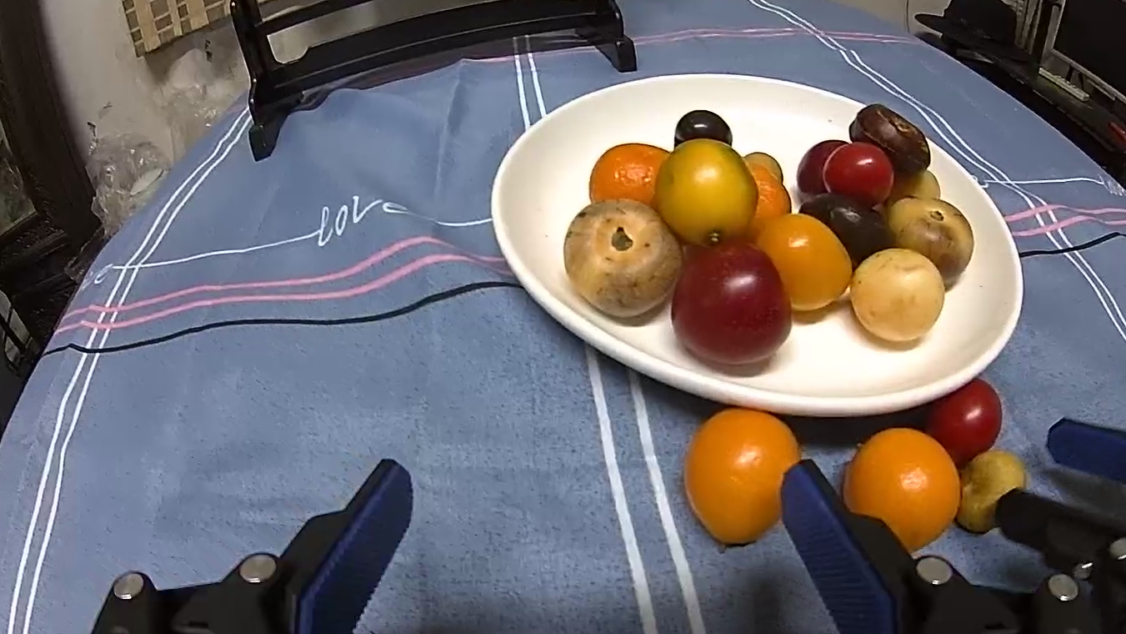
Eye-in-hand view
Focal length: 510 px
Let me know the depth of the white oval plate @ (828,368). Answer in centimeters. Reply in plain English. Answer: It's roughly 17.8 cm from the lens.
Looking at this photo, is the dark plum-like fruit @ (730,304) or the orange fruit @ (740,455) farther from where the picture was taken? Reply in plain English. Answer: The dark plum-like fruit, I'd say.
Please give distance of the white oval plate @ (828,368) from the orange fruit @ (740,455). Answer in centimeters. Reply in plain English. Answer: Close to 6.8 cm.
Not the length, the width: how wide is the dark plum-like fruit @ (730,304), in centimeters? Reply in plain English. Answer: Close to 3.9 cm.
